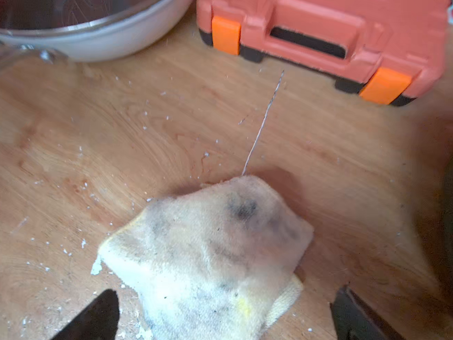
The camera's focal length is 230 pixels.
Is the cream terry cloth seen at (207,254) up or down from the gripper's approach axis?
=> Down.
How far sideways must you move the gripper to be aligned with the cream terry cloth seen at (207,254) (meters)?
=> 0.017 m left.
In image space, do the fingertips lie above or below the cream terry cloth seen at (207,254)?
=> Below.
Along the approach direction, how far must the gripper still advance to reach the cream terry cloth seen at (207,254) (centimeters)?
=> 7.9 cm.
